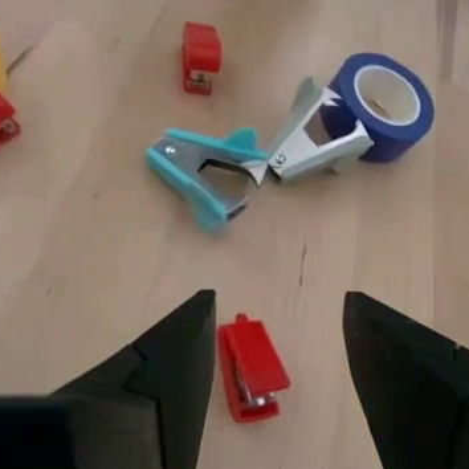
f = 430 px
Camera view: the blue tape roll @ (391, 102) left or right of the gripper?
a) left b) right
b) right
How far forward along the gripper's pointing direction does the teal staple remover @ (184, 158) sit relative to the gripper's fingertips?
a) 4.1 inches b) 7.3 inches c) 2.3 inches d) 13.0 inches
a) 4.1 inches
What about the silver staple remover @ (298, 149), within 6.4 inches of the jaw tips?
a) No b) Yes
b) Yes
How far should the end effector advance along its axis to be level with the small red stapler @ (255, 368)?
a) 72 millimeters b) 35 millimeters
b) 35 millimeters
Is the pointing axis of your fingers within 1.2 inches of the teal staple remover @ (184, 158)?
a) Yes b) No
b) No
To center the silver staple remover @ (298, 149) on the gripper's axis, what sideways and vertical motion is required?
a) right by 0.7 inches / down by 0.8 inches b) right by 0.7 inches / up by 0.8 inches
b) right by 0.7 inches / up by 0.8 inches
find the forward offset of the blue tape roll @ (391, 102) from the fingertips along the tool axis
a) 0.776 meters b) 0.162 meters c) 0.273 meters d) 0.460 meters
b) 0.162 meters
